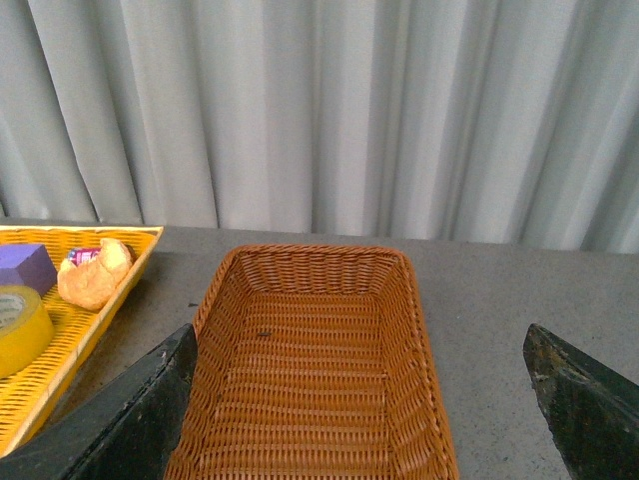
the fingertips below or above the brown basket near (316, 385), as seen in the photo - above
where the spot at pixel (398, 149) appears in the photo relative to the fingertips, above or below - above
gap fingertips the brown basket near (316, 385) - 13 in
